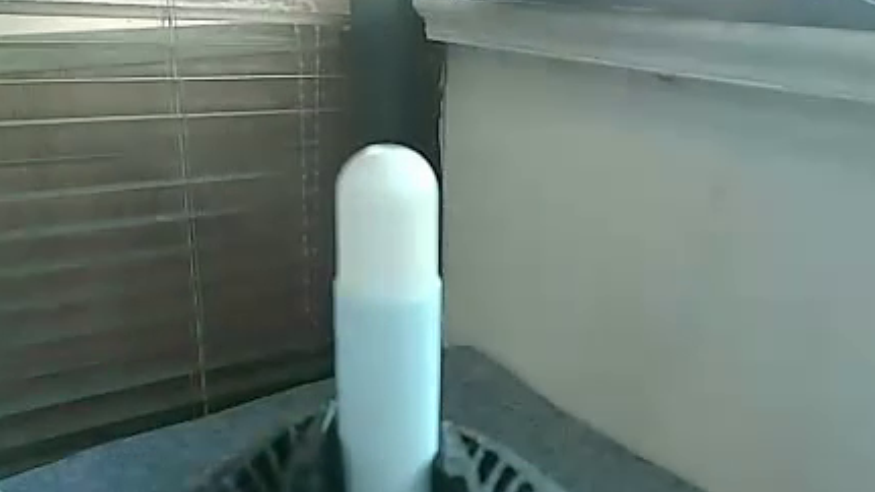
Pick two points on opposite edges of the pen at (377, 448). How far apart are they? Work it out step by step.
Actual size: about 1.3 cm
Endpoints: (342, 449), (438, 447)
Size in the image = sqrt((438 - 342)^2 + (449 - 447)^2) = 96 px
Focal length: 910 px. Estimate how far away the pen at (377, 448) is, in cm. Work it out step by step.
Depth = focal length * actual size / size in the image = 910 * 1.3 / 96 = 12.3 cm
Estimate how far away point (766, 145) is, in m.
0.453
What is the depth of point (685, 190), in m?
0.503
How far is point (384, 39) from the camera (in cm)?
65.3
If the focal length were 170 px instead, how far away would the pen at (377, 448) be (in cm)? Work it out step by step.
Depth = focal length * actual size / size in the image = 170 * 1.3 / 96 = 2.3 cm
